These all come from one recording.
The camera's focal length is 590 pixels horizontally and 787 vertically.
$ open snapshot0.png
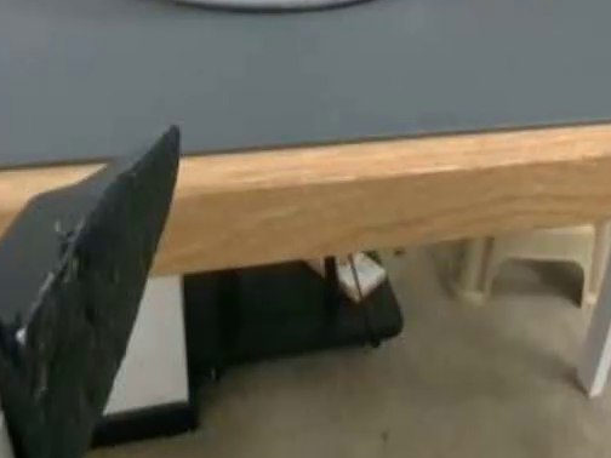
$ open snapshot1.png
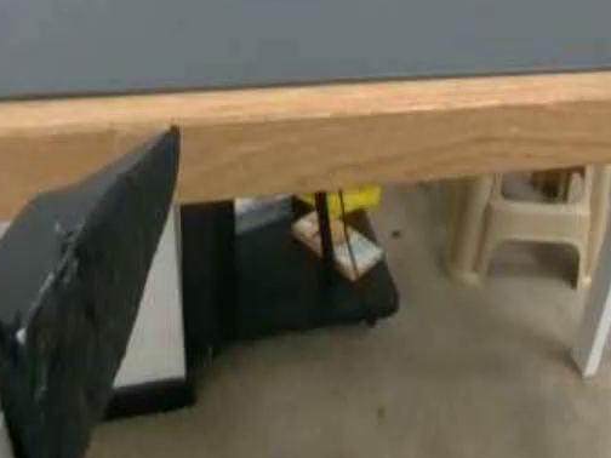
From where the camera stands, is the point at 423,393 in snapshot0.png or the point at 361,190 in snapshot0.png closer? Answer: point at 361,190 in snapshot0.png
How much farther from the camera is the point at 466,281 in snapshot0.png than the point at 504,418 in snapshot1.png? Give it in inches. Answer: 10.9
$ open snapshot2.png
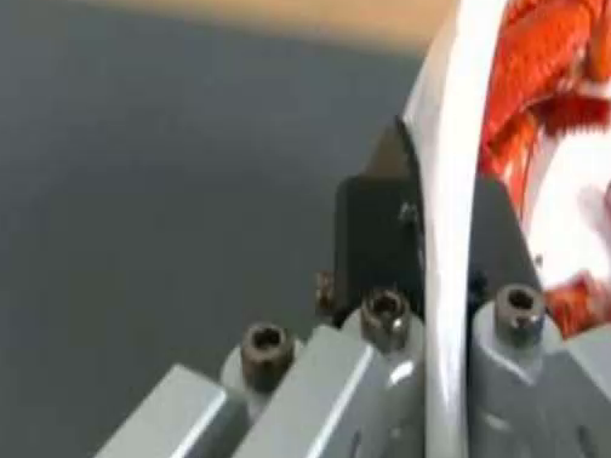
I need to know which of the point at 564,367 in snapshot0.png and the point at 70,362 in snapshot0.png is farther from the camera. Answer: point at 564,367 in snapshot0.png
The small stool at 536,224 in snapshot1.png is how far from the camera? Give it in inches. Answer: 53.3
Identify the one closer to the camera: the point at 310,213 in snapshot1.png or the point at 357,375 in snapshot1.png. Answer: point at 357,375 in snapshot1.png
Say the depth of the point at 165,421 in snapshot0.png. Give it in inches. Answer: 44.6
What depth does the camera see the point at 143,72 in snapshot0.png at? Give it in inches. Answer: 9.4
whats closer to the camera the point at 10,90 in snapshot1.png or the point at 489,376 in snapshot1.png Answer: point at 10,90 in snapshot1.png
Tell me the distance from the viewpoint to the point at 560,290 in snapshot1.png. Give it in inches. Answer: 55.5
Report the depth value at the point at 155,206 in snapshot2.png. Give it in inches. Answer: 11.8
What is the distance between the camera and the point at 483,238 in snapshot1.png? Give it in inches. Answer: 54.8
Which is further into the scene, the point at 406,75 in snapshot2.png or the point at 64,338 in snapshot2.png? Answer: point at 406,75 in snapshot2.png
